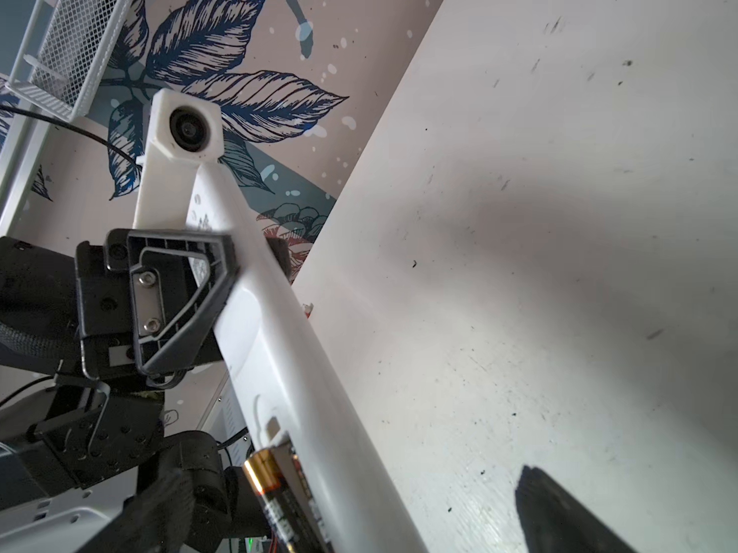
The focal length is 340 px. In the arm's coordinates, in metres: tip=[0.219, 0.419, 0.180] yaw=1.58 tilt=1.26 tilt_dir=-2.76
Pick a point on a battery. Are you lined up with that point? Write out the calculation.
Battery: at (298, 538)
Where the gripper would land if lowered straight down: (352, 485)
Offset right in the picture ≈ -0.026 m
Offset up in the picture ≈ -0.011 m
Picture right, in the arm's axes = (cos(yaw), sin(yaw)) = (cos(1.58), sin(1.58)) = (-0.009, 1.000)
Picture up, in the arm's axes = (-sin(yaw), cos(yaw)) = (-1.000, -0.009)
Move = offset right × picture right + offset up × picture up = -0.026 × (-0.009, 1.000) + (-0.011) × (-1.000, -0.009) = (0.011, -0.026) m
Target = tip + move = (0.219, 0.419) + (0.011, -0.026) = (0.230, 0.393) m
Distance to move = √(0.011² + (-0.026)²) = 0.028 m
Lined up (within 0.02 m)? 0.028 ≥ 0.02, so no
